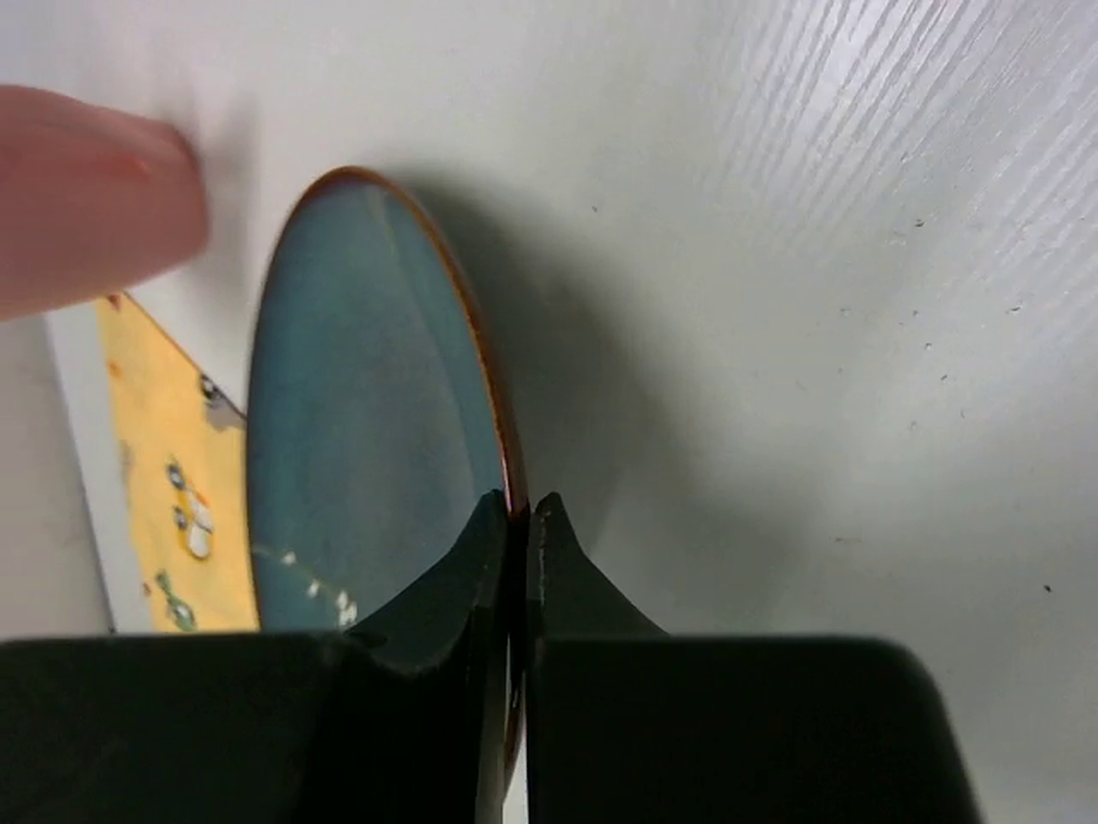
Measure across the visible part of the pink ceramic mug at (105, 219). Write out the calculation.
Physical size ≈ 7.2 cm
Endpoints: (105, 109), (105, 294)
Size in the image = 294 - 109 = 185 px
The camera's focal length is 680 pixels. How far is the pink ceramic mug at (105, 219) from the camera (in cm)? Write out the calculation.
Depth = focal length * physical size / size in the image = 680 * 7.2 / 185 = 26.5 cm
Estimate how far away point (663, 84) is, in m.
0.14
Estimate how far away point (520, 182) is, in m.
0.17
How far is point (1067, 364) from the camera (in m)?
0.11
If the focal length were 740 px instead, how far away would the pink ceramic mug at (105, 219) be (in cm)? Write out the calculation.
Depth = focal length * physical size / size in the image = 740 * 7.2 / 185 = 28.8 cm
